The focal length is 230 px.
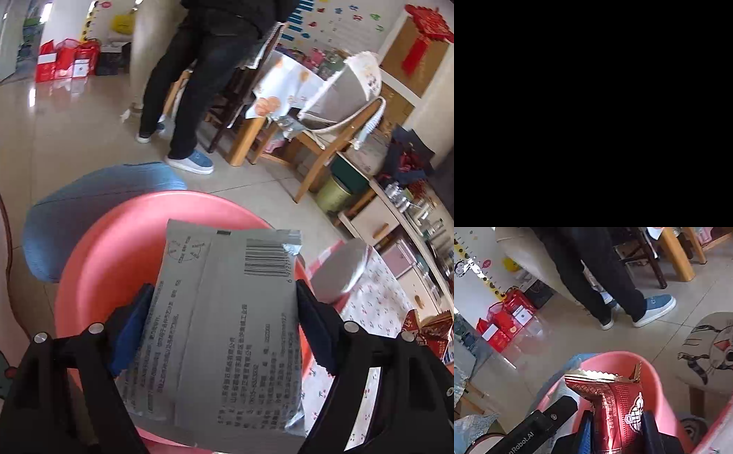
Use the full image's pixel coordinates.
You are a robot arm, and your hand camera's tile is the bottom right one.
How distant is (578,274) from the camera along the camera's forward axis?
1.25 metres

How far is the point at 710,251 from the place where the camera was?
1.38m

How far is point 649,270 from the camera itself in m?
1.73

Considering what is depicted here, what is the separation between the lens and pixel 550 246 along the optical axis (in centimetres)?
113.4

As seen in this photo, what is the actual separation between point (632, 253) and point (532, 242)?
2.300 feet

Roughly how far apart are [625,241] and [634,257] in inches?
5.72

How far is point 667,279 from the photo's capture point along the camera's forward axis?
145.3cm

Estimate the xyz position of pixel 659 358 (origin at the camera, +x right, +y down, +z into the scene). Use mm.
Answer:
(297, 79, 998)

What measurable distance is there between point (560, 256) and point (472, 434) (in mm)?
949

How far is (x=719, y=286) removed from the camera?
108.4cm

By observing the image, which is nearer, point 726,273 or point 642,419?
point 642,419

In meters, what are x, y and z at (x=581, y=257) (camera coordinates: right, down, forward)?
(-0.065, -0.403, 1.053)

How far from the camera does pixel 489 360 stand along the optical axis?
2969 millimetres

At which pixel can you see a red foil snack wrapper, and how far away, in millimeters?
(616, 411), 107 millimeters

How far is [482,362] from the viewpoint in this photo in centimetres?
321.6

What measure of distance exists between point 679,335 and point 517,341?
2131 mm

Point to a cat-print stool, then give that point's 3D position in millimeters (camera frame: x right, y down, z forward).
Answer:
(723, 345), at (316, 7, 494)

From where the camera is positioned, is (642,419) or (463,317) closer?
(642,419)

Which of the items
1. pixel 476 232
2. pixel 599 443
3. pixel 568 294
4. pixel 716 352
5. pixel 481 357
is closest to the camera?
pixel 599 443
